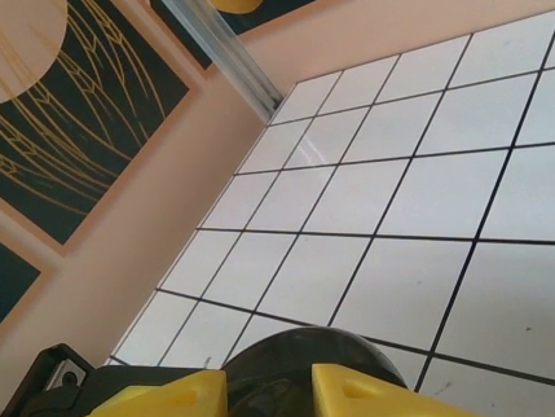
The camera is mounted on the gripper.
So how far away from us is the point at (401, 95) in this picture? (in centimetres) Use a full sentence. In camera coordinates, the point at (401, 95) has a depth of 61.6 cm.
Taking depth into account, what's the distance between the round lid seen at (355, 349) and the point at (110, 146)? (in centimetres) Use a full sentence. The point at (110, 146) lies at a distance from the round lid seen at (355, 349) of about 66.7 cm.
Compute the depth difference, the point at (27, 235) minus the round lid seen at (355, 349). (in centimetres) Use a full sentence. Taking the round lid seen at (355, 349) as the reference, the point at (27, 235) is farther away by 53.2 cm.
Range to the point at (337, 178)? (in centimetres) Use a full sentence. Relative to the camera, the point at (337, 178) sits at a depth of 58.1 cm.
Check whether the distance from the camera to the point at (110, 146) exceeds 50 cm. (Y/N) Y.
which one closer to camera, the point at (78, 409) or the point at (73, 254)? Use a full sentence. Of the point at (78, 409) and the point at (73, 254), the lower depth value goes to the point at (78, 409).
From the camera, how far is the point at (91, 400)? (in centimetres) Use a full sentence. The depth of the point at (91, 400) is 14.1 cm.
